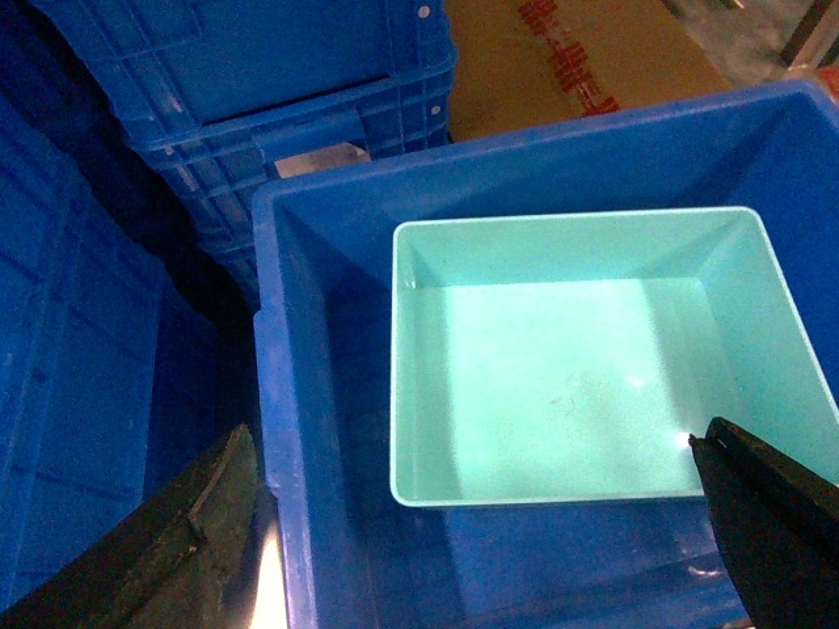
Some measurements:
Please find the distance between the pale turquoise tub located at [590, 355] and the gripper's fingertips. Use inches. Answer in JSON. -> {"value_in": 17.2}
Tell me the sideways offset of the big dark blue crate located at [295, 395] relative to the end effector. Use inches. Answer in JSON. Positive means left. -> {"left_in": 3.7}
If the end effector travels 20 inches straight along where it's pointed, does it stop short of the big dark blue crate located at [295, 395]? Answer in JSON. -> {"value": false}
